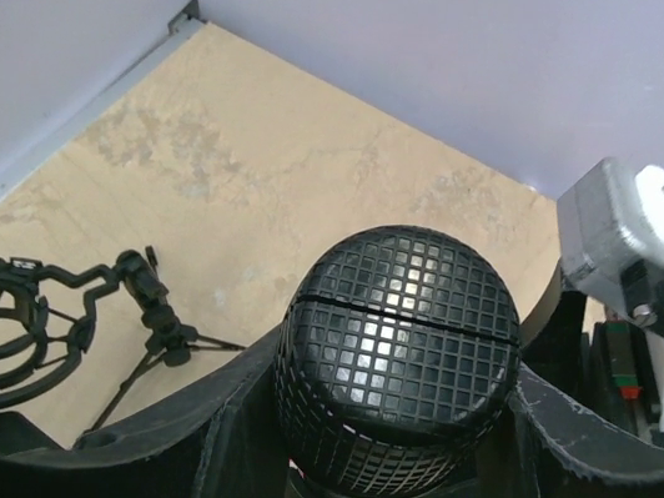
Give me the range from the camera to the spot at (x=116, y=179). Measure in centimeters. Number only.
63.0
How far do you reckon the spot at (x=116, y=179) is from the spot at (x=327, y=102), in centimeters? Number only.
26.7
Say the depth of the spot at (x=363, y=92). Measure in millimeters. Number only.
738
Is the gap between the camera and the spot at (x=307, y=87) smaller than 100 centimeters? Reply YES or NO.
YES
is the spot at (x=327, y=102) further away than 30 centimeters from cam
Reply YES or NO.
YES
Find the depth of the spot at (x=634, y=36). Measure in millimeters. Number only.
478
